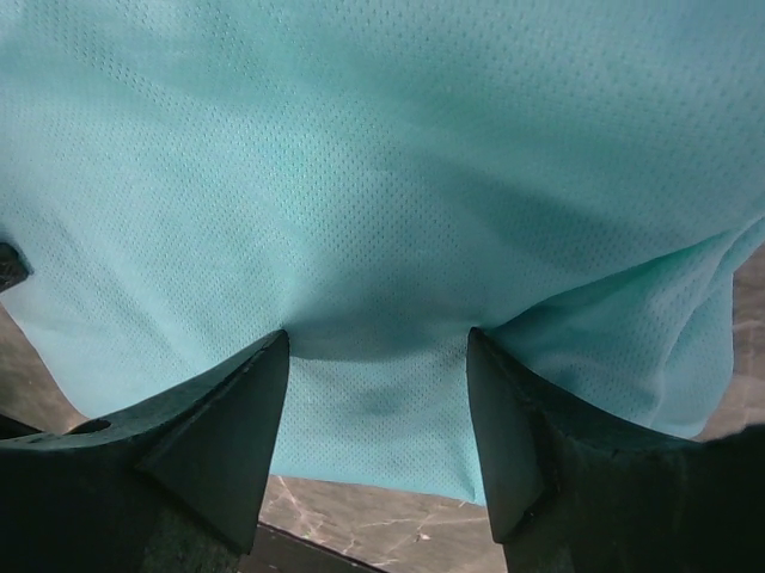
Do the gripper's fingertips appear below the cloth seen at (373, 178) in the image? yes
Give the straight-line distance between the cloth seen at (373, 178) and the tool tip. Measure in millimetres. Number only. 59
